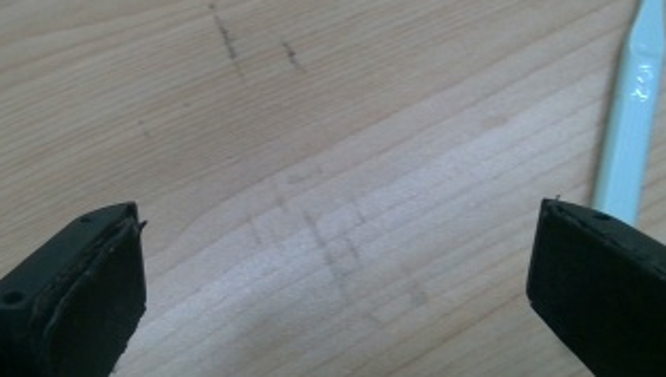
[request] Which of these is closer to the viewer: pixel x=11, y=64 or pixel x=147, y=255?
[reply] pixel x=147, y=255
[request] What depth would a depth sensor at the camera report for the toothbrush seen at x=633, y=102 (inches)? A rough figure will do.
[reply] I'd say 6 inches.
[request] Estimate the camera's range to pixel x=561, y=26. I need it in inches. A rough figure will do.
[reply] Roughly 7 inches.
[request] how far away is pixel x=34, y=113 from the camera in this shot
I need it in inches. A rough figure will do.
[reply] That's 7 inches.
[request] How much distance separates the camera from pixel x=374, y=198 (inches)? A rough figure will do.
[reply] Roughly 6 inches from the viewpoint.
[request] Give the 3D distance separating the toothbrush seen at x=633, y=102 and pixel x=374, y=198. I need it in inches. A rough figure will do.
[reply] Just about 4 inches.
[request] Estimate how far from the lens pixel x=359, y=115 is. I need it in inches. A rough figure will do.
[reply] I'd estimate 7 inches.
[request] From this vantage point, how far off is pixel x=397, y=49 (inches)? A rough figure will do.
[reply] It's roughly 7 inches from the lens.
